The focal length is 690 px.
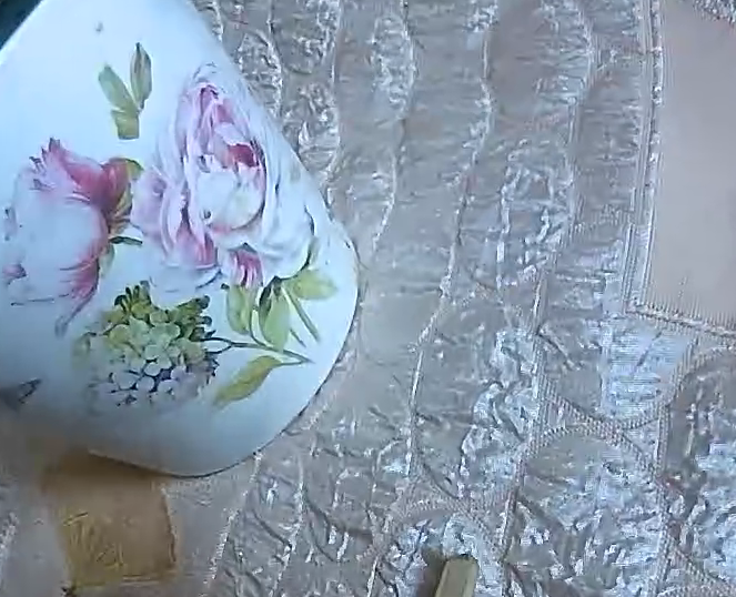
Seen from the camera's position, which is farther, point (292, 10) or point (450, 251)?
point (292, 10)

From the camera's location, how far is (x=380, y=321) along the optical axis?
0.550 feet

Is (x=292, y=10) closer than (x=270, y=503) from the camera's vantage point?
No

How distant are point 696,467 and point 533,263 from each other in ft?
0.194

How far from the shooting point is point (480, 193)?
168mm

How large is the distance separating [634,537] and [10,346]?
0.116 metres

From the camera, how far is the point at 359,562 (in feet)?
0.441

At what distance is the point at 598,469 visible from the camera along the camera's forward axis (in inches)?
4.66

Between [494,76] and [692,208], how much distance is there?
0.070 meters

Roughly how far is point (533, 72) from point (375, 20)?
0.061m

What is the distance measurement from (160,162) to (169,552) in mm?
103

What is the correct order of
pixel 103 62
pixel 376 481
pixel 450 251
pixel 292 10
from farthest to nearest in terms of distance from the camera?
pixel 292 10, pixel 450 251, pixel 376 481, pixel 103 62

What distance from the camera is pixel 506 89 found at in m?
0.176

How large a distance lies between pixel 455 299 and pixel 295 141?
0.095 metres

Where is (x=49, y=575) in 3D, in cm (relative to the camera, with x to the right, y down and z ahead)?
(-10.2, 8.0, 18.5)

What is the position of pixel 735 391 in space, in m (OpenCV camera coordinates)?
(0.067, 0.014, 0.112)

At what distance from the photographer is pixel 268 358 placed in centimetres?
15.4

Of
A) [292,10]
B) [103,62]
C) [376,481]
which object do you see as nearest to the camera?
[103,62]

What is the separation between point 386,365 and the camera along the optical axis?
15.9 centimetres

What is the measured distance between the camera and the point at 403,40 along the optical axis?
0.662ft

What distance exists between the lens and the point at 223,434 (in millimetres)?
160

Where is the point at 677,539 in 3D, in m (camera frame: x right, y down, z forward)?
(0.054, 0.039, 0.104)

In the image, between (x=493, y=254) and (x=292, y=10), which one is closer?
(x=493, y=254)
